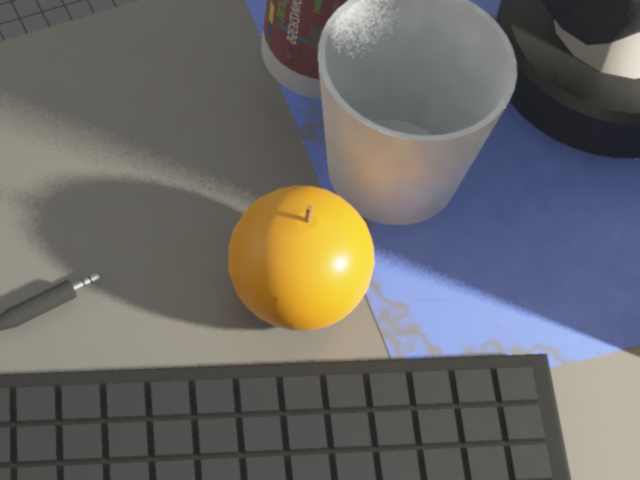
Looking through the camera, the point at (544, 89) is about 89.1 cm away.
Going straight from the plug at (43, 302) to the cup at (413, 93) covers 20.6 cm.
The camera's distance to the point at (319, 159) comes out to 89.4 cm.
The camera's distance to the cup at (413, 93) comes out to 89.3 cm.
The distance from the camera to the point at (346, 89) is 87.5 cm.
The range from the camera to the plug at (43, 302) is 82.5 cm.
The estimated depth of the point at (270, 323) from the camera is 81.9 cm.
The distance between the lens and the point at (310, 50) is 88.5 cm.
